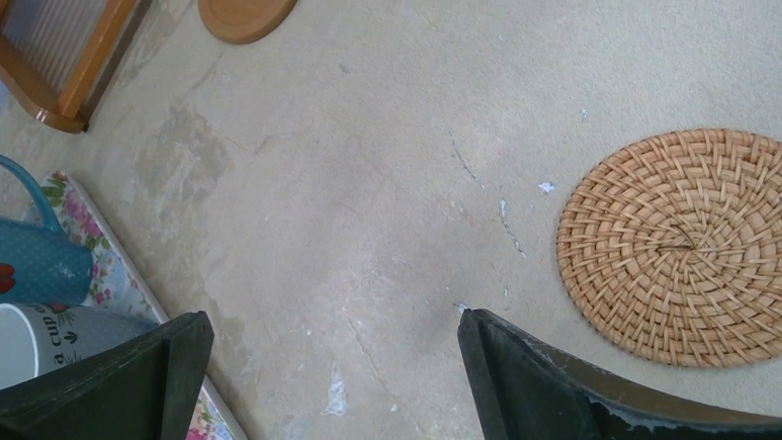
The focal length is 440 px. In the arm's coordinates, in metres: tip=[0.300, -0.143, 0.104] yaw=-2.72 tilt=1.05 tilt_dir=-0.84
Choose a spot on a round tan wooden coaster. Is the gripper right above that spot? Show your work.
Round tan wooden coaster: pixel (670, 237)
Spot straight below the gripper: (422, 316)
Offset right in the picture ≈ 0.110 m
Offset up in the picture ≈ 0.034 m
Picture right, in the arm's axes = (cos(yaw), sin(yaw)) = (cos(-2.72), sin(-2.72)) = (-0.912, -0.409)
Picture up, in the arm's axes = (-sin(yaw), cos(yaw)) = (0.409, -0.912)
Move = offset right × picture right + offset up × picture up = 0.110 × (-0.912, -0.409) + 0.034 × (0.409, -0.912) = (-0.086, -0.076) m
Goal = tip + move = (0.300, -0.143) + (-0.086, -0.076) = (0.214, -0.219) m
Distance to move = √((-0.086)² + (-0.076)²) = 0.115 m
Lined up (within 0.02 m)? 0.115 ≥ 0.02, so no
